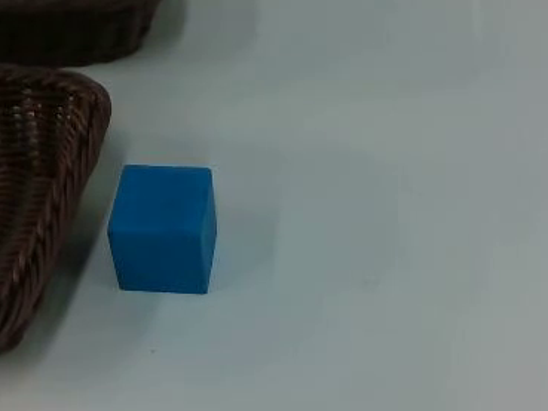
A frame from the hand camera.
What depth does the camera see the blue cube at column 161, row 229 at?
Roughly 0.460 m.
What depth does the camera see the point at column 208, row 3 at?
Roughly 0.679 m.
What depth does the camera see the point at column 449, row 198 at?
Roughly 0.536 m.
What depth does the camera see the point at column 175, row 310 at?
Roughly 0.484 m.
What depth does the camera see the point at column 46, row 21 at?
Roughly 0.579 m.
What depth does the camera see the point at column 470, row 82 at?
Roughly 0.608 m.
